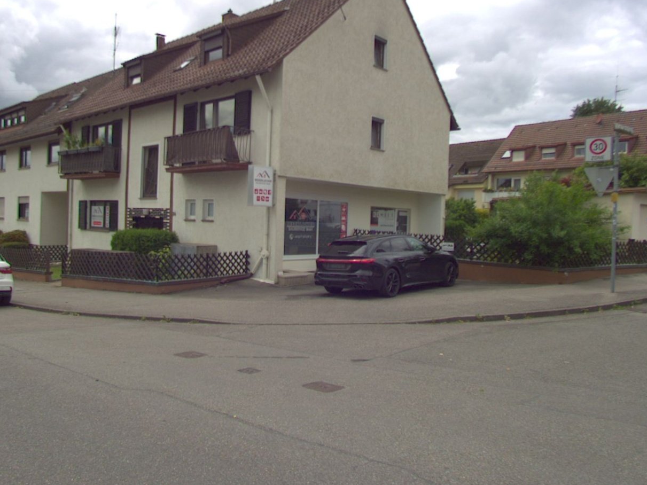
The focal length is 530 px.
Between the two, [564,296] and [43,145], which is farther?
[43,145]

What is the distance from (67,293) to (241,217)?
5.84 metres

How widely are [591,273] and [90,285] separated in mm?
13709

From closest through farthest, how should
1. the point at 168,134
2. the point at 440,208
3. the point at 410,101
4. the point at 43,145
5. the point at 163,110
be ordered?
the point at 168,134 → the point at 163,110 → the point at 410,101 → the point at 440,208 → the point at 43,145

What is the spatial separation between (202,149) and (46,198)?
578 inches

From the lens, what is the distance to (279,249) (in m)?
15.3

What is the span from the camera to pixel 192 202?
58.3ft

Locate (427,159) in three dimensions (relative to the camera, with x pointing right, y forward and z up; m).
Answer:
(4.01, 21.41, 3.18)

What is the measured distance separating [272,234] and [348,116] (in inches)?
192

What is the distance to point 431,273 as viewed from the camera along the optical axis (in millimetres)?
14229

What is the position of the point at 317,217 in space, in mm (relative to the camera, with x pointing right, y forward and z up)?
(-239, 18080, 832)

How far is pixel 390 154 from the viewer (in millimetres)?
19348

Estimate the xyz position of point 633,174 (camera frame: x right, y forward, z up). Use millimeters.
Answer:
(20427, 38155, 4432)

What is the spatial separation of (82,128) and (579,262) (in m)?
20.1

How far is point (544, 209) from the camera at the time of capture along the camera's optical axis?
15.7m

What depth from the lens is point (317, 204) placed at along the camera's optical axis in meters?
20.8

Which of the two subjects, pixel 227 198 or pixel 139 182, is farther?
pixel 139 182

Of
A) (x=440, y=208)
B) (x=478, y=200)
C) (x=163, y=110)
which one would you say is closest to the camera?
(x=163, y=110)

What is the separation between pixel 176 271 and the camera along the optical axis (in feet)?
45.1

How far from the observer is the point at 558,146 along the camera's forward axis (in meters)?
51.4

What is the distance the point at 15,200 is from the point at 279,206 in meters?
20.2

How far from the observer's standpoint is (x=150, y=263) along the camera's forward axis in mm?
15453
